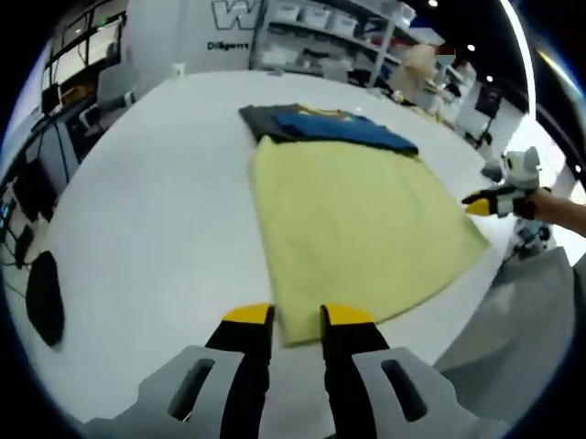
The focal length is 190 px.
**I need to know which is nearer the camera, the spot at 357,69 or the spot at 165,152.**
The closer one is the spot at 165,152.

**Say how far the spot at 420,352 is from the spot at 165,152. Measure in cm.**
My estimate is 37.8 cm.

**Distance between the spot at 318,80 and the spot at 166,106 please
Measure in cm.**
Close to 78.2 cm.

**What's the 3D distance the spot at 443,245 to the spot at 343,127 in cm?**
Roughly 27.8 cm in a straight line.

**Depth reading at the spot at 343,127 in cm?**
That's 34.5 cm.

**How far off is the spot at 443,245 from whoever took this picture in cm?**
Roughly 20.3 cm.

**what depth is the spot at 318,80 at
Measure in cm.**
About 81.7 cm.

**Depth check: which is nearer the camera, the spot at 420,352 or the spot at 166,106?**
That would be the spot at 420,352.

